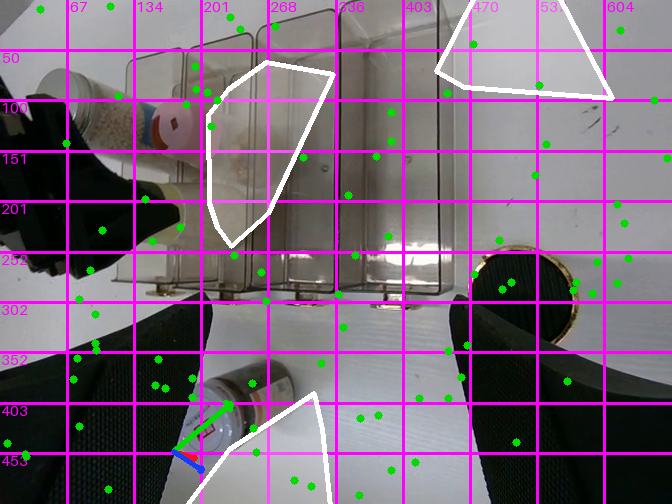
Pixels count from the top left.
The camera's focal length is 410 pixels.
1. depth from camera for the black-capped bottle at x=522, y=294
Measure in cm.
It's roughly 16.1 cm from the lens.
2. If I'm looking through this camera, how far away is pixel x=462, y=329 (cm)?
Maybe 13.1 cm.
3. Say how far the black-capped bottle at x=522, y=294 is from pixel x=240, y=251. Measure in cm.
It comes to 31.9 cm.
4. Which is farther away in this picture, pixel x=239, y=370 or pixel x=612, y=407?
Pixel x=239, y=370.
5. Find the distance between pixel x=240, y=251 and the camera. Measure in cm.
Roughly 42.6 cm.
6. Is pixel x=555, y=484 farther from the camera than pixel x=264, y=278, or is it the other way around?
Pixel x=264, y=278 is deeper.
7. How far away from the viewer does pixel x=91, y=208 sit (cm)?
Estimated at 23.7 cm.
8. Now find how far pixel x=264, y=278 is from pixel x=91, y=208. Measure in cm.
approx 19.0 cm
